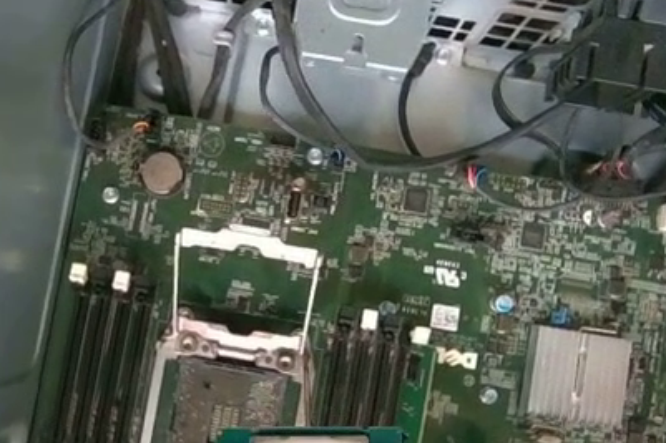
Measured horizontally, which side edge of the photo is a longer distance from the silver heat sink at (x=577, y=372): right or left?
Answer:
left
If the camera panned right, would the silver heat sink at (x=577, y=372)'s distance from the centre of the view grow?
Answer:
no
